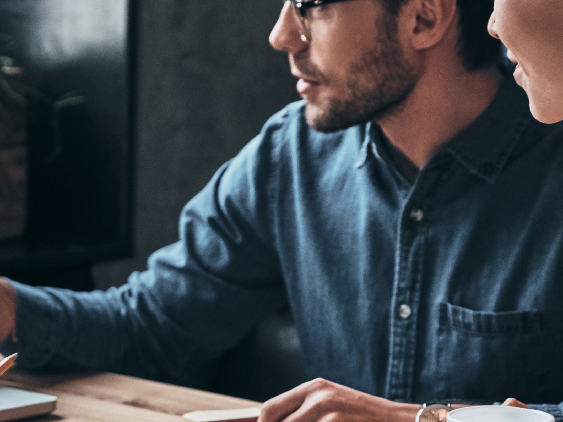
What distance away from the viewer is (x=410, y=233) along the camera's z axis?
1.99 meters

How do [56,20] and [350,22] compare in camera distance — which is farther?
[56,20]

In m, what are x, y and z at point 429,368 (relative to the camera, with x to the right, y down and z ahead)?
(0.21, 0.22, 1.96)

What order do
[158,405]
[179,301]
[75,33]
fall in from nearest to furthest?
[158,405]
[179,301]
[75,33]

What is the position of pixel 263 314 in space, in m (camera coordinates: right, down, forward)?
(-0.03, 0.17, 2.26)

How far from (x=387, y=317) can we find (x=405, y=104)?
0.31 metres

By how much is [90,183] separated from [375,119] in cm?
105

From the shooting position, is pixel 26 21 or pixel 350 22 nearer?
pixel 350 22

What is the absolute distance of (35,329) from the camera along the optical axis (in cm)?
196

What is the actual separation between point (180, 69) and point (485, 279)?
1312mm

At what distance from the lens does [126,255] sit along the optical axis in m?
2.99

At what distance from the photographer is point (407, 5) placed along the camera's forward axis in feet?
6.75

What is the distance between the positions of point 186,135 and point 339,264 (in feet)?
3.60

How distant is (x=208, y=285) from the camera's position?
2.18m

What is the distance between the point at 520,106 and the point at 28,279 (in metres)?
1.23

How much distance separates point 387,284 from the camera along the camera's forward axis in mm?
2027

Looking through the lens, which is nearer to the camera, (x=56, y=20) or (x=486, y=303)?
(x=486, y=303)

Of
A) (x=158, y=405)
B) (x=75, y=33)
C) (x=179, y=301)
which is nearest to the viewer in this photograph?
(x=158, y=405)

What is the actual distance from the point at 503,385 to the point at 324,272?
340mm

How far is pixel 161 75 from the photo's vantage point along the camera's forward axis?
3.03 m

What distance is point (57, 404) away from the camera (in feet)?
6.05

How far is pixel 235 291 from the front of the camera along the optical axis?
7.21 feet

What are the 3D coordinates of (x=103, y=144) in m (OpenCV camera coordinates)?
(-0.37, -0.14, 2.93)
